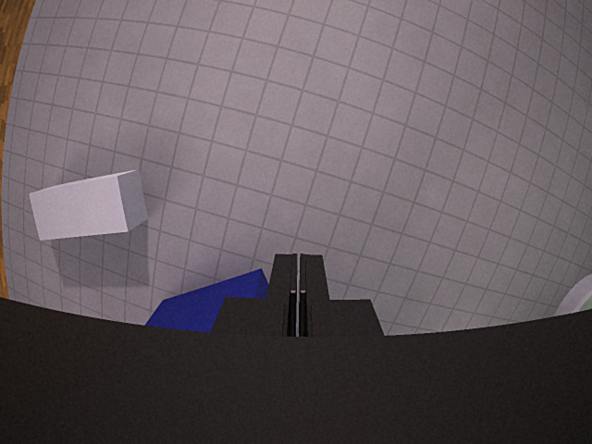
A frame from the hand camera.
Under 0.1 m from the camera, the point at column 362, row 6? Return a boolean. false
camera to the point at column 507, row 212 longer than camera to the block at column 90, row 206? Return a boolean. true
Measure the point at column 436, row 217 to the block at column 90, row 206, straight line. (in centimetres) My estimate is 20.6 cm.
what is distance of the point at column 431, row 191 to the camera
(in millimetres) Roughly 181 mm from the viewpoint.
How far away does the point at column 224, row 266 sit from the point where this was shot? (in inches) Somewhere near 7.6 in.
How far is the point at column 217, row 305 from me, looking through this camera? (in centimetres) The camera is 16.4 cm from the point at column 217, row 305.
